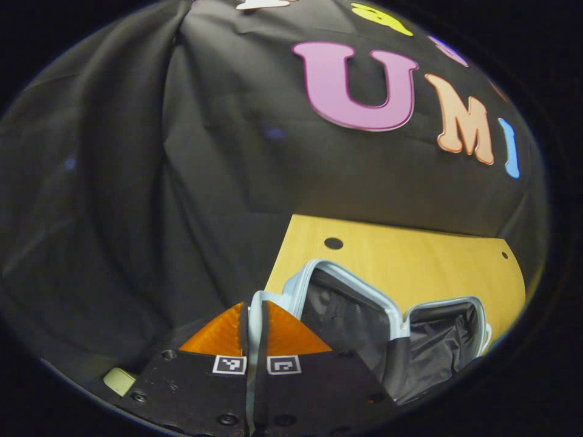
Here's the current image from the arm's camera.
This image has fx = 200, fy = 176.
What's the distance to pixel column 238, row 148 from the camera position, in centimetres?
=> Roughly 53.6cm.
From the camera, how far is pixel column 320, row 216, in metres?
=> Roughly 0.652m from the viewpoint.
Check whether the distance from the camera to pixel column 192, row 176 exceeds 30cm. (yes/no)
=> Yes
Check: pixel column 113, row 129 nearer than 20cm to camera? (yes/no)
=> No
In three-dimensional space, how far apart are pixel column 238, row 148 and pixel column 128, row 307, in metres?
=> Looks like 0.694m.
